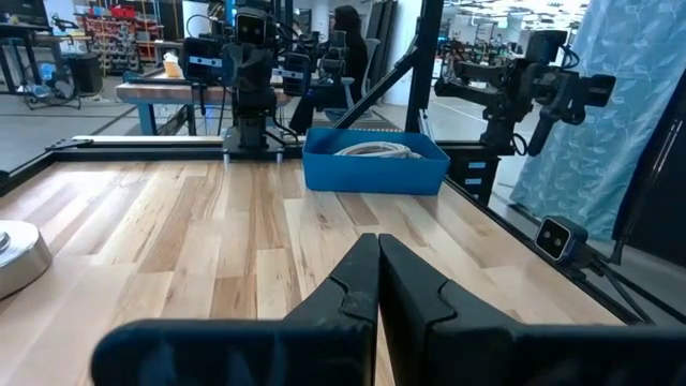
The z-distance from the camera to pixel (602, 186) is 226.2 cm.
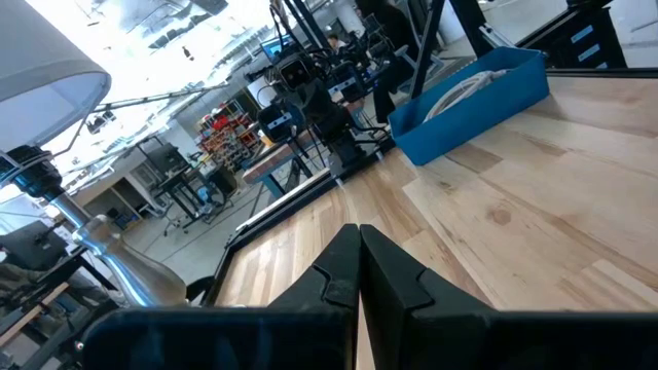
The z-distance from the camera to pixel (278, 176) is 215.9 cm.
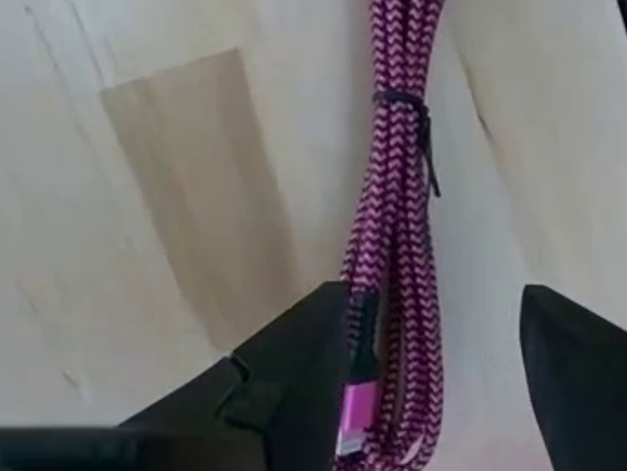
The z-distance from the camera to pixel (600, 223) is 15.6 cm.
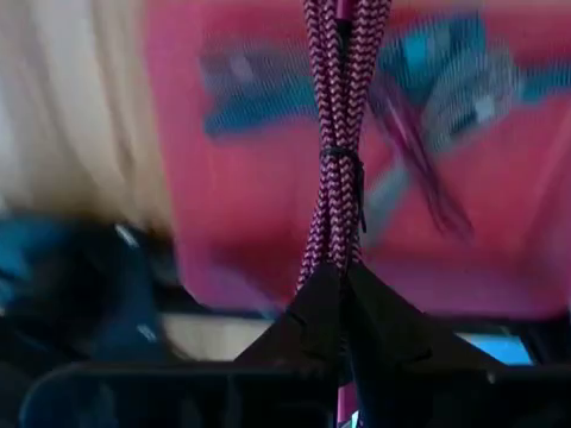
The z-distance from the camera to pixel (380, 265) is 29.3 cm.
